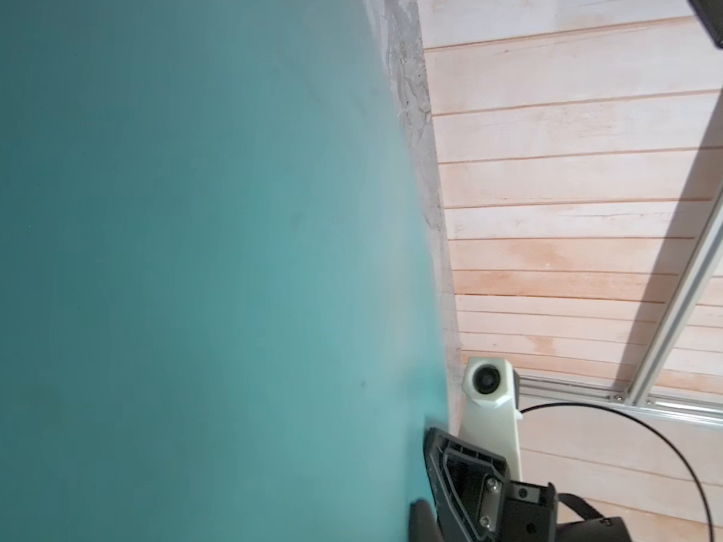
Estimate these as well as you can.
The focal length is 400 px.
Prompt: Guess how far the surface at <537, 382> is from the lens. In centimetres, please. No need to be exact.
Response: 89 centimetres

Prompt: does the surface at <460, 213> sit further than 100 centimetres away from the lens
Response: nope

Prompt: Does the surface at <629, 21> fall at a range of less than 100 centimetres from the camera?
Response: yep

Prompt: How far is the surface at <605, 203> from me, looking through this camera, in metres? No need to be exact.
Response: 0.55 metres

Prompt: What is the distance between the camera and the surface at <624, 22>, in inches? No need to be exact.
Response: 16 inches

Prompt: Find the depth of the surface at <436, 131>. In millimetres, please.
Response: 555 millimetres

